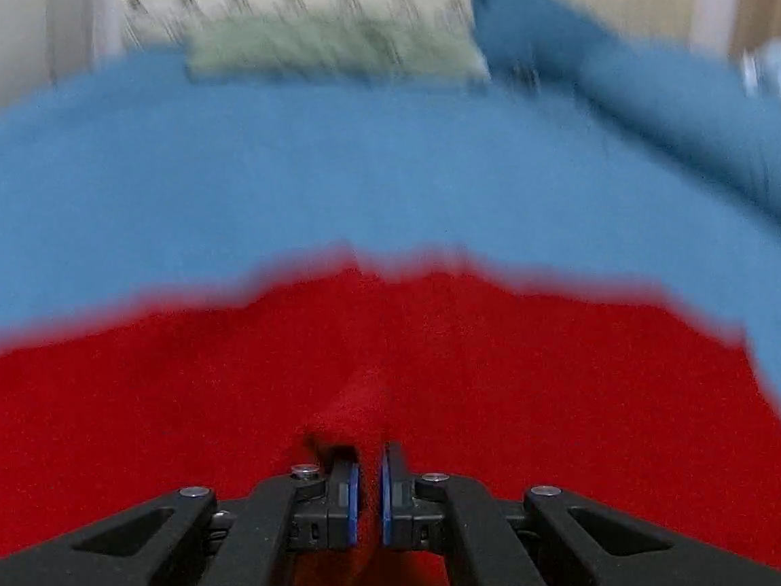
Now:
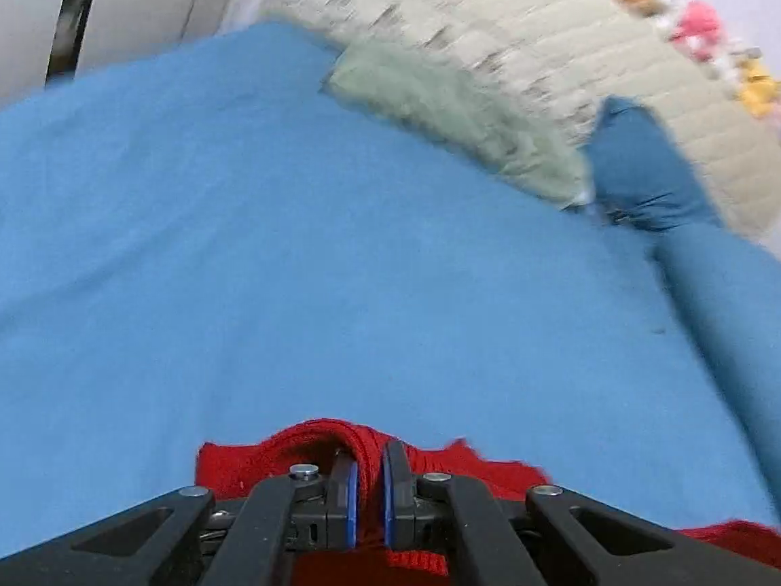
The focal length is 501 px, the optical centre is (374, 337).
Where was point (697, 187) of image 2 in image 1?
[596, 22]
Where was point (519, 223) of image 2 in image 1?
[409, 101]
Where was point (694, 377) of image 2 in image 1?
[659, 170]
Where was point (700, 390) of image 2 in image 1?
[671, 178]
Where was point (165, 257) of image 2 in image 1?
[5, 222]
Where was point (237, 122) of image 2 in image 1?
[88, 118]
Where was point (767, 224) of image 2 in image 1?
[688, 38]
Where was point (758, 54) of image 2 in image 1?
out of view
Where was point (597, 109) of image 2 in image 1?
out of view
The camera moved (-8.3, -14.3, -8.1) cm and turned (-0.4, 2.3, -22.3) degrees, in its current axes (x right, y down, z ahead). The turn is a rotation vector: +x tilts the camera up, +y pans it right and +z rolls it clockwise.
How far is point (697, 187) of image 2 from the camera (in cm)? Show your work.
In image 1: (596, 22)
Lens distortion: too large to triangulate
Depth by eye ≈ 119.3 cm
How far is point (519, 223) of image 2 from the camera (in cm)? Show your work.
In image 1: (409, 101)
Lens distortion: too large to triangulate
Depth by eye ≈ 82.0 cm
